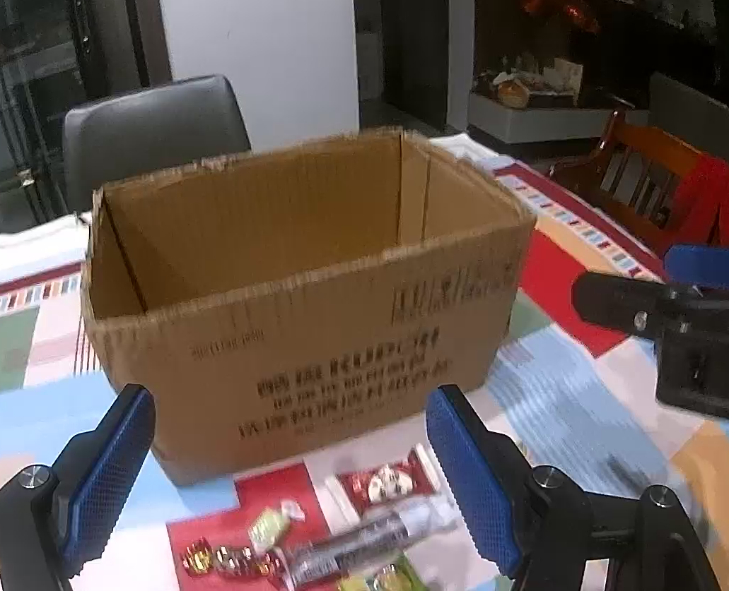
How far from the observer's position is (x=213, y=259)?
1.018 feet

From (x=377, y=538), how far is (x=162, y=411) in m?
0.136

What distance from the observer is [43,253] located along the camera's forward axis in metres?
0.450

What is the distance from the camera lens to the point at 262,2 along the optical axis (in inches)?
40.80

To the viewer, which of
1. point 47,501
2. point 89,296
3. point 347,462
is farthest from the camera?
point 347,462

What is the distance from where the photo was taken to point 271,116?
127.5 cm

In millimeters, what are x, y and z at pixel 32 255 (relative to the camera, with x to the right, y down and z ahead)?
(-430, -50, 447)

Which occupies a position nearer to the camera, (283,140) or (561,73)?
(283,140)

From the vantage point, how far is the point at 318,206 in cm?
32.3

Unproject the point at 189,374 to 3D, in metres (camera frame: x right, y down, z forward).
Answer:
(-0.076, 0.036, 0.180)

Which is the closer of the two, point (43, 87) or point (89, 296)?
point (89, 296)

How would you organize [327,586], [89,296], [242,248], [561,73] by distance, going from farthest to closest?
[561,73] → [242,248] → [327,586] → [89,296]

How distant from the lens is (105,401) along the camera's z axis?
0.954 ft

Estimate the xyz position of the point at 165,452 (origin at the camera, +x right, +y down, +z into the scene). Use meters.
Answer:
(-0.106, 0.089, 0.210)

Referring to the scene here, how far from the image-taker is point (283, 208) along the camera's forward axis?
311 mm

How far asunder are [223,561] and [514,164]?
0.655 metres

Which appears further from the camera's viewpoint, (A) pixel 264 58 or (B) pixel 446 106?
(B) pixel 446 106

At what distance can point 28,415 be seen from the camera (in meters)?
0.268

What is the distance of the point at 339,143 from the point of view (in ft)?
0.986

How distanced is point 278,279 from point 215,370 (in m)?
0.169

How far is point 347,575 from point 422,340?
14.1 centimetres

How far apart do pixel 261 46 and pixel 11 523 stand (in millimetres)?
1350

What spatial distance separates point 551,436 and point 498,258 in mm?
150
